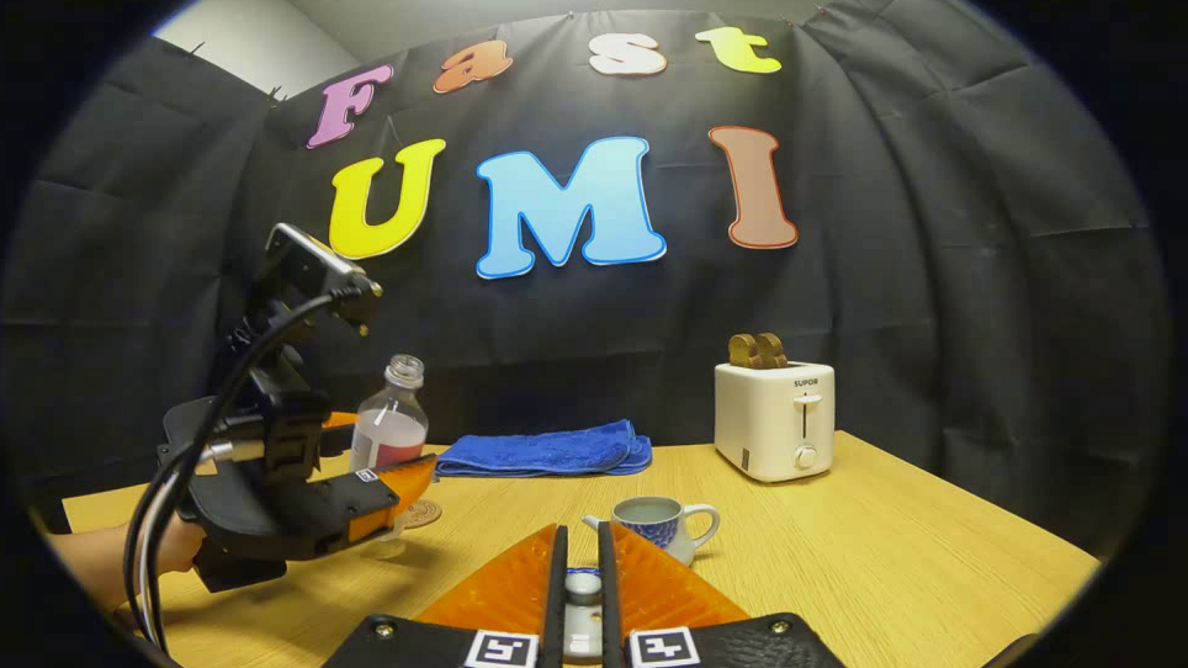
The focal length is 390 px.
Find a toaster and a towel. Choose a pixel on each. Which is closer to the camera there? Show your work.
Toaster: at (770, 401), depth ~ 42.9 cm
Towel: at (602, 450), depth ~ 57.1 cm
Comparison: 42.9 < 57.1
Answer: toaster
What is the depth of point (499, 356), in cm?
70.7
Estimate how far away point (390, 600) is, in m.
0.234
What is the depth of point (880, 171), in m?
0.562
